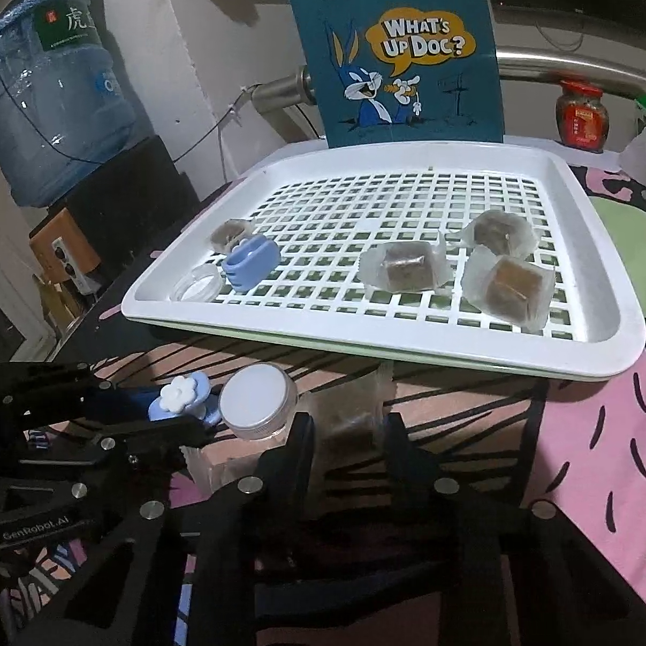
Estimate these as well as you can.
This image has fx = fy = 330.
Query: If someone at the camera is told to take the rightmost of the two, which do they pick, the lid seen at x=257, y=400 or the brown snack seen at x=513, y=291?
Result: the brown snack
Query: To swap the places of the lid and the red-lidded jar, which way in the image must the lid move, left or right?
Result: right
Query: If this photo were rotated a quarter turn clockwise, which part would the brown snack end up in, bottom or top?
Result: bottom
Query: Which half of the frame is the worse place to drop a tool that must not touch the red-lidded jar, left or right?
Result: right
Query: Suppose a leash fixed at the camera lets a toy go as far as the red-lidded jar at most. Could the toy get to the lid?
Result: yes
